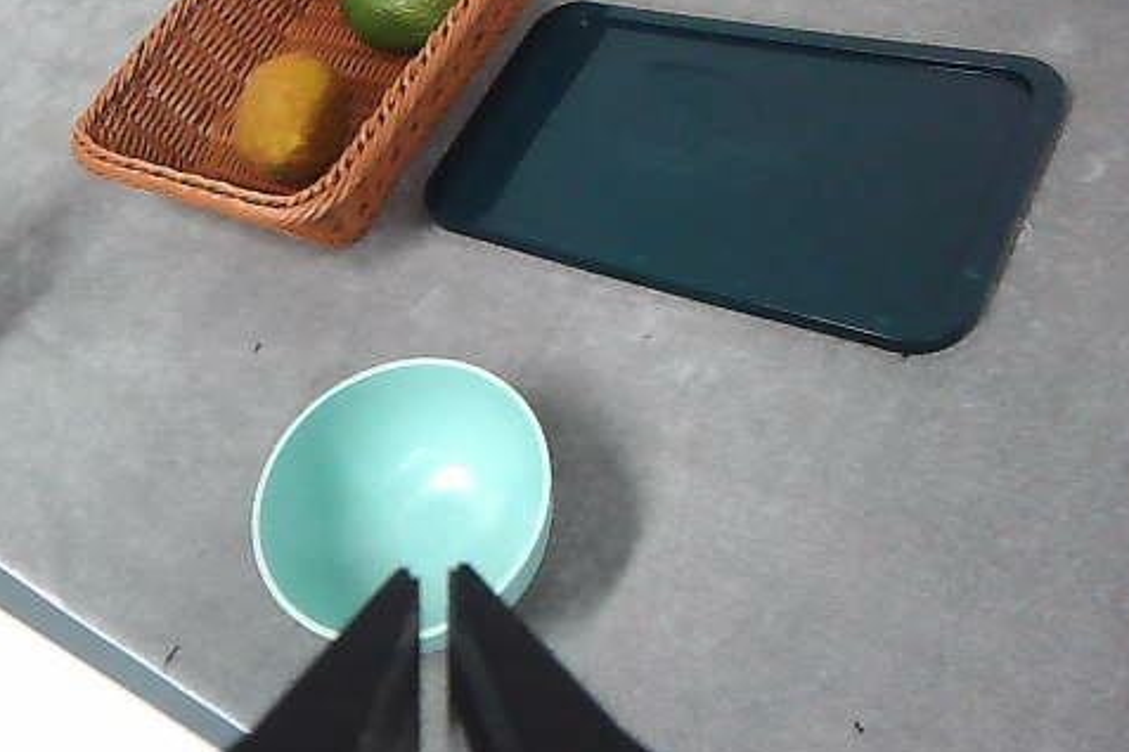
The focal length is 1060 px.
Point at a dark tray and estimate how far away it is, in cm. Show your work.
Location: (827, 183)
Endpoints: (499, 83), (1019, 219)
Span in the image = sqrt((1019 - 499)^2 + (219 - 83)^2) = 537 px
Real span ≈ 26.5 cm
Distance from the camera = focal length * real span / span in the image = 1060 * 26.5 / 537 = 52.3 cm
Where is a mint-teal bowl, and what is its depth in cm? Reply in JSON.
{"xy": [417, 467], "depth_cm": 45.9}
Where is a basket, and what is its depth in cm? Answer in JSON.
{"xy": [155, 131], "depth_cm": 61.8}
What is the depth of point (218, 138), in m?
0.631
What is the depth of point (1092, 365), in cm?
40.2
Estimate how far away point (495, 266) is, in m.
0.521
